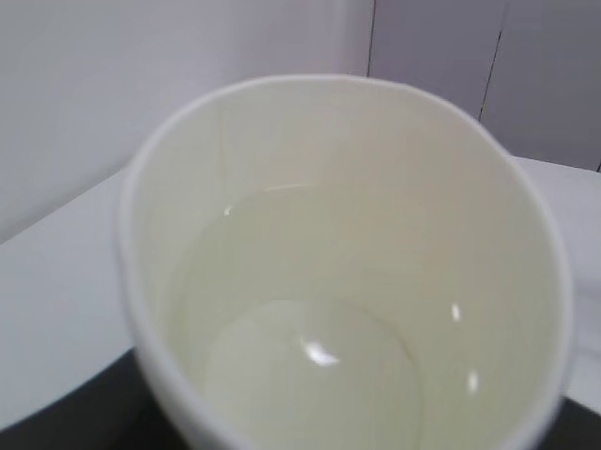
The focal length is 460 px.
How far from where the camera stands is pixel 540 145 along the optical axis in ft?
4.830

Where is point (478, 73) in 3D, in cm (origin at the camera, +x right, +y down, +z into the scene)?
(54.4, -41.7, 142.3)

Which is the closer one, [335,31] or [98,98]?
[98,98]

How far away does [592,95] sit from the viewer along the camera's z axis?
4.315 ft

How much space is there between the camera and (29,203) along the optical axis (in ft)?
1.657

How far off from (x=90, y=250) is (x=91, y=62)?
8.63 inches

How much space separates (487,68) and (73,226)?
50.63 inches

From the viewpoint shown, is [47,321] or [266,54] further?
[266,54]

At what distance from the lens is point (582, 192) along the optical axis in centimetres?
59.3

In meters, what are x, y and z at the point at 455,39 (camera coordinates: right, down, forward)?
(0.461, -0.505, 1.382)

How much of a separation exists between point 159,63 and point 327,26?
1.940 feet

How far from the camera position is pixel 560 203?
0.570m

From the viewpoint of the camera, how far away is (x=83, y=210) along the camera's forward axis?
537mm

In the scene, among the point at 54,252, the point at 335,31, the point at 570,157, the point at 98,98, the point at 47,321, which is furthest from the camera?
the point at 570,157

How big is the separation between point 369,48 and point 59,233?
122.5 centimetres

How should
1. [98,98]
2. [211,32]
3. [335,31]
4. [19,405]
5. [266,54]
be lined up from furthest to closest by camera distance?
[335,31], [266,54], [211,32], [98,98], [19,405]

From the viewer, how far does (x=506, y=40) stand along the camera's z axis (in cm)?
133.3

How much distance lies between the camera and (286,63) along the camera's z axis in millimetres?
985

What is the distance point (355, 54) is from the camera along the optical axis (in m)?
1.359

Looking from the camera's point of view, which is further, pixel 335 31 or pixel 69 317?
pixel 335 31

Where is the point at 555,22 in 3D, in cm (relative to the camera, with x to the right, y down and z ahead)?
(68.5, -50.6, 125.4)

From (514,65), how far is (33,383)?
1.420 metres

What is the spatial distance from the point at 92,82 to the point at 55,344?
309 millimetres
